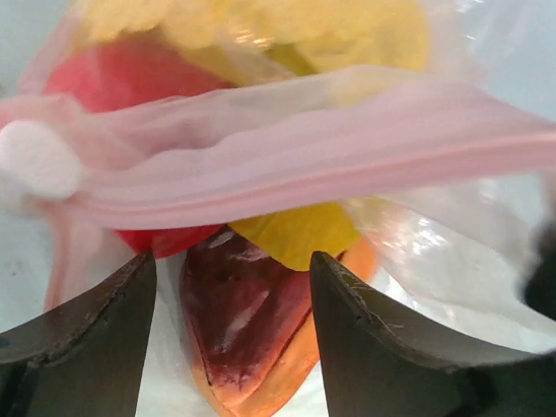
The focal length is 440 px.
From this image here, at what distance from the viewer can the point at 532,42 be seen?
344 mm

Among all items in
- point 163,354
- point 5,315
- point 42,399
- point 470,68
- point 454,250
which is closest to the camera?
point 42,399

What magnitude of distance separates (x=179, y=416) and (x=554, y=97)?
13.41 inches

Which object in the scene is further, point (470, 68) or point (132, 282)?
point (470, 68)

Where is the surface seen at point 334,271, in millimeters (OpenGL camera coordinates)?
(15, -18, -124)

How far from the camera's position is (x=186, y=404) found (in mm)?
191

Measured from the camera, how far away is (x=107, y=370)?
9.0cm

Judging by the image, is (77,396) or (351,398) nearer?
(77,396)

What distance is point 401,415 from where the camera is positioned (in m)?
0.07

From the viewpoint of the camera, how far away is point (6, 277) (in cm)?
17.0

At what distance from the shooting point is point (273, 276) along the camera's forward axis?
18.7 centimetres

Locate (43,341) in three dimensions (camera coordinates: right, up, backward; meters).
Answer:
(-0.041, -0.023, -0.072)

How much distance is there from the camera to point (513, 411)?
0.05 meters

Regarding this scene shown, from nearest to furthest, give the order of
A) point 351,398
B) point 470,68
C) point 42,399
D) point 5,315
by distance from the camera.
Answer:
point 42,399
point 351,398
point 5,315
point 470,68

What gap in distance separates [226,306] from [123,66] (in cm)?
10.5

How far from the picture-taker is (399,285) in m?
0.25

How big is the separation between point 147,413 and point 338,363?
0.11 m

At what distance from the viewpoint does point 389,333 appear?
84 millimetres

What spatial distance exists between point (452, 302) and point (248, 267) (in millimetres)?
146

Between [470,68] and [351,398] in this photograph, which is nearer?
[351,398]

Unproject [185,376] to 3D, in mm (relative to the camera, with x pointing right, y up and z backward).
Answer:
(-42, -76, -193)

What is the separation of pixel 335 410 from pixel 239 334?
76 mm
